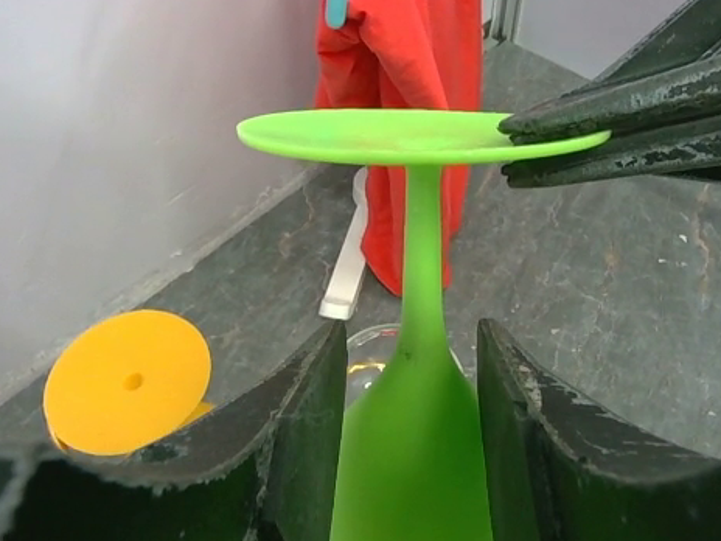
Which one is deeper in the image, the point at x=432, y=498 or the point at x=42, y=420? The point at x=42, y=420 is the farther one.
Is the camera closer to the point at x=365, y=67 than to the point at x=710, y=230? yep
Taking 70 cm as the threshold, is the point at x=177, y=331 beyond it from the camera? nope
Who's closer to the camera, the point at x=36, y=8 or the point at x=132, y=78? Should be the point at x=36, y=8.
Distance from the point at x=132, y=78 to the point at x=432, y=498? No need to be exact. Around 46 cm.
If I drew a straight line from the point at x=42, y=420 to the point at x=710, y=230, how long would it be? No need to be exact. My estimate is 72 cm.
